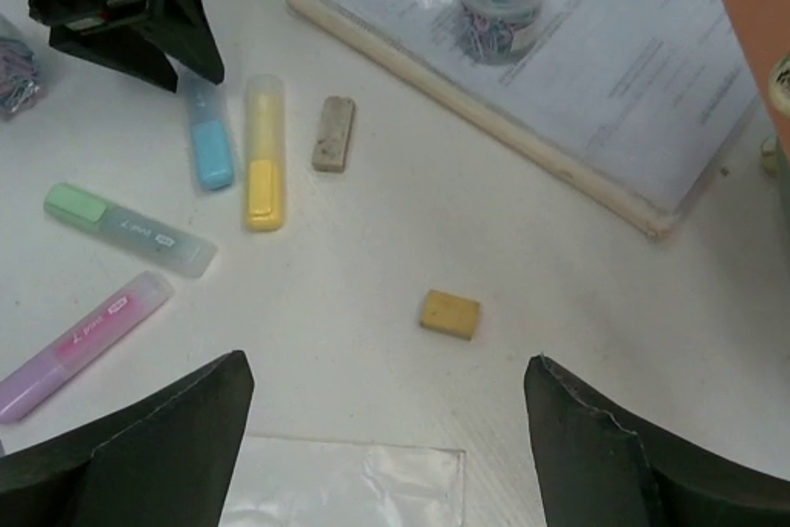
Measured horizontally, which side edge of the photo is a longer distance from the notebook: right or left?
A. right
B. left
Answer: B
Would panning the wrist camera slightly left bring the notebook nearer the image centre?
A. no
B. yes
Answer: A
